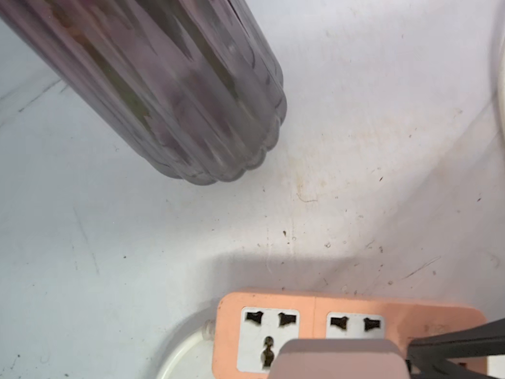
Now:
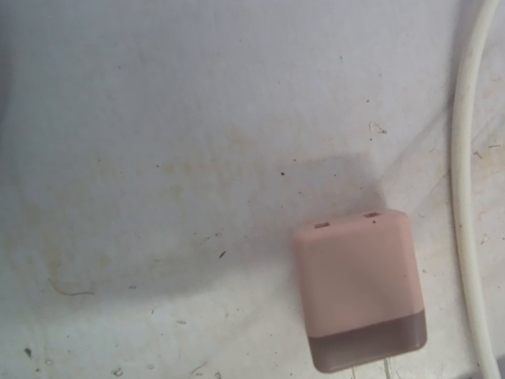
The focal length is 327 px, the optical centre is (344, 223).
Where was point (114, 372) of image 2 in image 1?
[325, 245]
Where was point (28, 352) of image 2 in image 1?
[284, 232]
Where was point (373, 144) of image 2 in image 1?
[456, 118]
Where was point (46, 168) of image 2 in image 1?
[299, 139]
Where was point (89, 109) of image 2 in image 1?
[319, 112]
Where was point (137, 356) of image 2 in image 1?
[338, 236]
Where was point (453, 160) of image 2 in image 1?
[502, 122]
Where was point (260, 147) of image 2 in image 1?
[398, 123]
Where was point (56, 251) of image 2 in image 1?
[301, 179]
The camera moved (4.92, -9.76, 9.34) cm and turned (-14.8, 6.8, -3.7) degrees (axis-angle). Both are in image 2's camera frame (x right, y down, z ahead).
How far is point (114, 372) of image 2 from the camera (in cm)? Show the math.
In image 1: (325, 245)
Lens distortion: small, but non-square pixels can throw off triangulation
Estimated depth ≈ 12.3 cm
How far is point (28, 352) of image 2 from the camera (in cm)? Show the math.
In image 1: (284, 232)
Lens distortion: small, but non-square pixels can throw off triangulation
Estimated depth ≈ 11.8 cm
